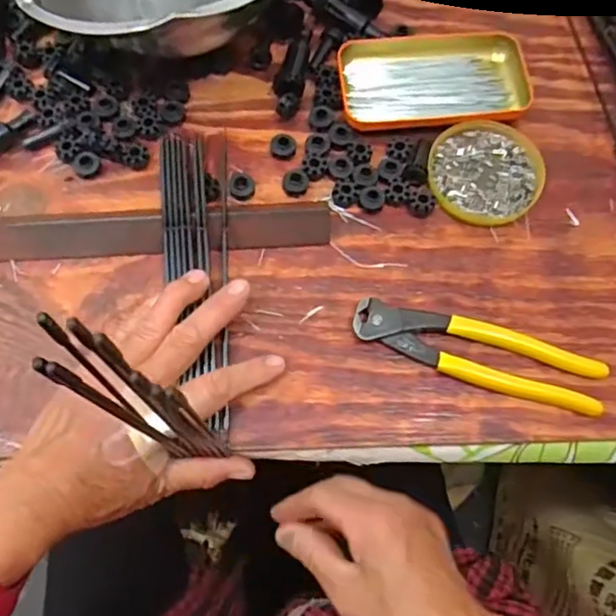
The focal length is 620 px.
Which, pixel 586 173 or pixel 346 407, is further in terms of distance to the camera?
pixel 586 173

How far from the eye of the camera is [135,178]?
1.511 feet

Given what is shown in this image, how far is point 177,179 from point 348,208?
123 millimetres

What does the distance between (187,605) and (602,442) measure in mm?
383

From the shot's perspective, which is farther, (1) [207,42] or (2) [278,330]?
(1) [207,42]

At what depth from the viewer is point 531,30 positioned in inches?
20.64

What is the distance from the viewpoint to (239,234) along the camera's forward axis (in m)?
0.431

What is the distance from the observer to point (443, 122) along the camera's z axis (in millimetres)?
473

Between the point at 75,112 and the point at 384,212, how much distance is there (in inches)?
9.63

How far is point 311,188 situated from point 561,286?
191 mm

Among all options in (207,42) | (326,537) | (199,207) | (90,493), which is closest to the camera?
(90,493)

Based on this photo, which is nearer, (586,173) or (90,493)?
(90,493)

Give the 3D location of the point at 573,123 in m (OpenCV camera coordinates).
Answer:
(0.213, -0.147, 0.493)

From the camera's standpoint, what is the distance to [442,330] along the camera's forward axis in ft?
1.353

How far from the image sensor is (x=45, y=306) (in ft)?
1.372

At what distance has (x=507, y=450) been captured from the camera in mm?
415

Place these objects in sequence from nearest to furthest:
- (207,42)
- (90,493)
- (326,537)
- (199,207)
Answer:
(90,493) < (326,537) < (199,207) < (207,42)

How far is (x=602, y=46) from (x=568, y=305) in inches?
9.23

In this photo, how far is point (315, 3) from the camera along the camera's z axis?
0.515 metres

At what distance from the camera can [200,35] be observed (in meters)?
0.464

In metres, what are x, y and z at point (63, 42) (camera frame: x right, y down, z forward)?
(-0.195, -0.211, 0.490)

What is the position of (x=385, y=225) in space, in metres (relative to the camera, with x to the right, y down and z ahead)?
(0.057, -0.060, 0.447)

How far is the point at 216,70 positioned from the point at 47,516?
352 millimetres
